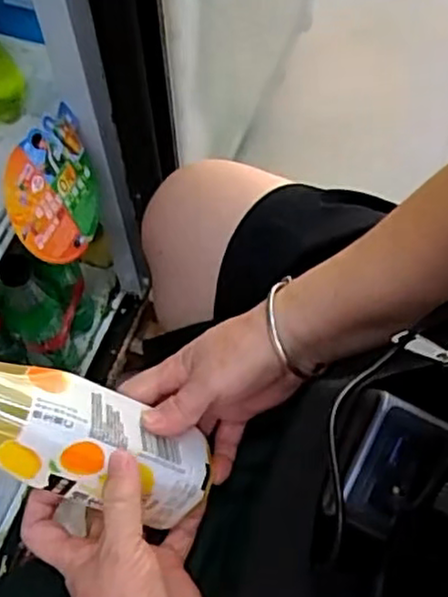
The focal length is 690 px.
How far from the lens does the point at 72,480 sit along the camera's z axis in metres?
0.378

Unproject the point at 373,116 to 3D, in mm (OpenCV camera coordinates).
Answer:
(279, -342, 1305)

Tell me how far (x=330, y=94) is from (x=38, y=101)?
77.8 cm

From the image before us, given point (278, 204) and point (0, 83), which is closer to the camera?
point (278, 204)

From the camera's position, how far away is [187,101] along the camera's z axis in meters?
0.576

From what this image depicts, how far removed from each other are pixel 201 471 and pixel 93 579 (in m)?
0.089

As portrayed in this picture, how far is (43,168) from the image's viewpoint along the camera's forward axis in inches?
22.54

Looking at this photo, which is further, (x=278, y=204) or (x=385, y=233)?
(x=278, y=204)

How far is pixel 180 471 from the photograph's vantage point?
15.65 inches

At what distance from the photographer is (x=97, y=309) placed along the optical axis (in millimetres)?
897

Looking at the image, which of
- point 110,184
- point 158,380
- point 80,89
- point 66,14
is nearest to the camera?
point 158,380

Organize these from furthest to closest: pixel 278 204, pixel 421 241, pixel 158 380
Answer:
pixel 278 204 > pixel 158 380 > pixel 421 241

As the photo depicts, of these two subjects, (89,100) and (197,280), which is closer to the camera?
(197,280)

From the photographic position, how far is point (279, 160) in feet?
4.368

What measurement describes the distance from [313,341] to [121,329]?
514mm

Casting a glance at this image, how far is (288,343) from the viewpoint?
1.316 ft

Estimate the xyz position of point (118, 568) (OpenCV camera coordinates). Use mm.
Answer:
(-53, 136, 342)

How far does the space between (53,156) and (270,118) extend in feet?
2.466

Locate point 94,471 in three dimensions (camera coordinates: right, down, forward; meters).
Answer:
(-0.072, 0.096, 0.377)

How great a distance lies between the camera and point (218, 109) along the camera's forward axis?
640mm

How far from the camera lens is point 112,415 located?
15.47 inches

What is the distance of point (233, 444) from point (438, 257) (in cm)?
18.3

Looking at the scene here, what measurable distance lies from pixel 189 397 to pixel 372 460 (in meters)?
0.159
